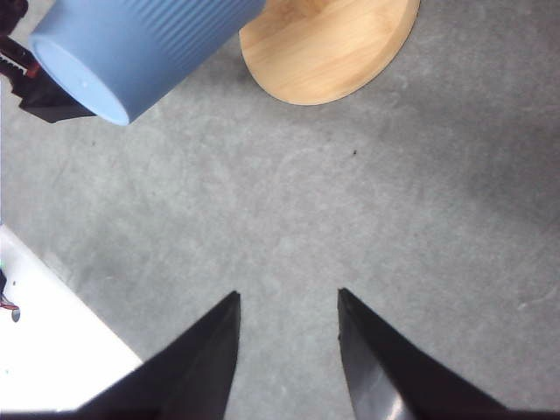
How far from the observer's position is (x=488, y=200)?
9.75 inches

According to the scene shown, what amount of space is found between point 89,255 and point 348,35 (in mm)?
336

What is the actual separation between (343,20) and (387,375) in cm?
27.2

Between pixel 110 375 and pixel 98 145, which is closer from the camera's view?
pixel 110 375

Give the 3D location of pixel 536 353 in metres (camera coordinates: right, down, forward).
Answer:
(0.144, 0.083, 0.229)

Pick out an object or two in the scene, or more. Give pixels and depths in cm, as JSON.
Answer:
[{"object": "cup", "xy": [131, 48], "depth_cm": 17.7}]

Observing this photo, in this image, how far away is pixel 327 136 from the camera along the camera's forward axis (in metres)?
0.303

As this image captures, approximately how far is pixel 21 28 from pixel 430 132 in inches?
22.05

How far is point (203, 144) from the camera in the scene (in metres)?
0.362

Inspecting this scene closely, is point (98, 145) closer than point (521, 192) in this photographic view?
No

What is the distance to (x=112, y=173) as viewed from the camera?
1.366 ft

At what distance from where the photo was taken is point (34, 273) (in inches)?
18.31

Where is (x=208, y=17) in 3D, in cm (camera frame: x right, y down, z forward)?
(-3.7, -9.0, 18.8)

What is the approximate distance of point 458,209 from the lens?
25.5cm

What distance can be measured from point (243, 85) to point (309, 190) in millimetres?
115

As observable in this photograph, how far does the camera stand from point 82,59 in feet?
0.564

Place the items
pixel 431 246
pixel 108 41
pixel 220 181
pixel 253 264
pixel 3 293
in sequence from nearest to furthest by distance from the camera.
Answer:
1. pixel 108 41
2. pixel 431 246
3. pixel 253 264
4. pixel 220 181
5. pixel 3 293

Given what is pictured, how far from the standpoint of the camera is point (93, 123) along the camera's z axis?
43.9cm
